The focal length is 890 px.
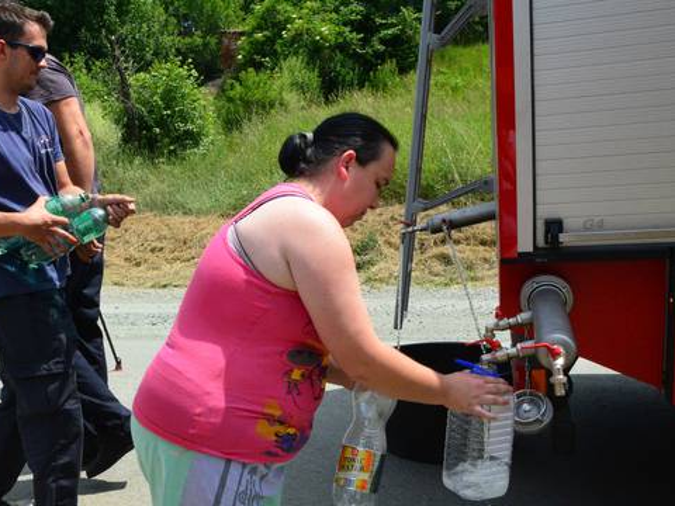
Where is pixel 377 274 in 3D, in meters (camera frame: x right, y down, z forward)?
(0.46, 0.25, 10.24)

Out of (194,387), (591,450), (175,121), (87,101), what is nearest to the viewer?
(194,387)

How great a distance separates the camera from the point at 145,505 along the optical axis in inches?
164

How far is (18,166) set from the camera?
326 cm

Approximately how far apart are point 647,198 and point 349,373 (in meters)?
1.39

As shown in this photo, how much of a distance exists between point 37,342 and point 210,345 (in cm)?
132

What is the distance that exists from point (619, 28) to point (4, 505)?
126 inches

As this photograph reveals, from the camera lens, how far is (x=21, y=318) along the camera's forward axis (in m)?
3.24

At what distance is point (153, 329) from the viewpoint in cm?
802

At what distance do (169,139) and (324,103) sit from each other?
3252 mm

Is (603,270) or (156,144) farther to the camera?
(156,144)

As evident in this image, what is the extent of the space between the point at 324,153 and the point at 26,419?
5.75ft

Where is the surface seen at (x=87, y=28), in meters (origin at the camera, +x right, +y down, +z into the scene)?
(-7.84, -7.05, 27.69)

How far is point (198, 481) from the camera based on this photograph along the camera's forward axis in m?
2.19

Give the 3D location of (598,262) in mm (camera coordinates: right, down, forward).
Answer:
(905, 32, 3139)

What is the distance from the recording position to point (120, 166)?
616 inches

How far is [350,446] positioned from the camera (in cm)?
249

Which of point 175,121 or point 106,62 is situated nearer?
point 175,121

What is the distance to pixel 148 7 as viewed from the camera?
28.6 m

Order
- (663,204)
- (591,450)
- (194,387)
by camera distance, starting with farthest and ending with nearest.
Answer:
(591,450), (663,204), (194,387)

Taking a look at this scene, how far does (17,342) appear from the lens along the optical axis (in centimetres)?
324

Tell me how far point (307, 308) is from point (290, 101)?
51.6ft

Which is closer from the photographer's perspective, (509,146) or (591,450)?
(509,146)
